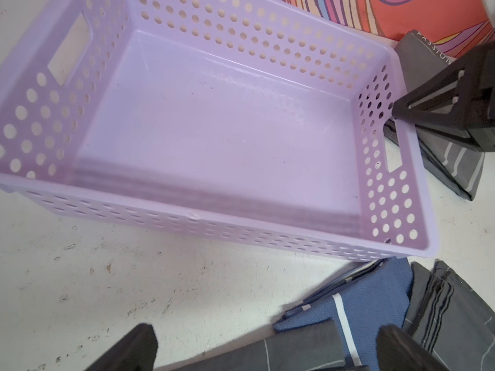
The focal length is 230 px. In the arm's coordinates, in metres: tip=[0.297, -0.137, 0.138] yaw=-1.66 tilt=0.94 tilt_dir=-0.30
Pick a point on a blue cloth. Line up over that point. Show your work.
Blue cloth: at (374, 296)
Going straight down, the gripper lands at: (224, 330)
Gap right in the picture ≈ 0.155 m
Gap up in the picture ≈ 0.029 m
Picture right, in the arm's axes = (cos(yaw), sin(yaw)) = (cos(-1.66), sin(-1.66)) = (-0.089, -0.996)
Picture up, in the arm's axes = (-sin(yaw), cos(yaw)) = (0.996, -0.089)
Move = gap right × picture right + gap up × picture up = 0.155 × (-0.089, -0.996) + 0.029 × (0.996, -0.089) = (0.015, -0.157) m
New position = tip + move = (0.297, -0.137) + (0.015, -0.157) = (0.312, -0.294) m
Distance to move = √(0.015² + (-0.157)²) = 0.158 m
Lined up already (within 0.02 m)? 0.158 ≥ 0.02, so no
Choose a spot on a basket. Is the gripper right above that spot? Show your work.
Basket: at (188, 116)
Going straight down, the gripper lands at: (224, 330)
Gap right in the picture ≈ -0.058 m
Gap up in the picture ≈ 0.207 m
Picture right, in the arm's axes = (cos(yaw), sin(yaw)) = (cos(-1.66), sin(-1.66)) = (-0.089, -0.996)
Picture up, in the arm's axes = (-sin(yaw), cos(yaw)) = (0.996, -0.089)
Move = gap right × picture right + gap up × picture up = -0.058 × (-0.089, -0.996) + 0.207 × (0.996, -0.089) = (0.211, 0.039) m
New position = tip + move = (0.297, -0.137) + (0.211, 0.039) = (0.508, -0.098) m
Distance to move = √(0.211² + 0.039²) = 0.215 m
Lined up (within 0.02 m)? 0.215 ≥ 0.02, so no
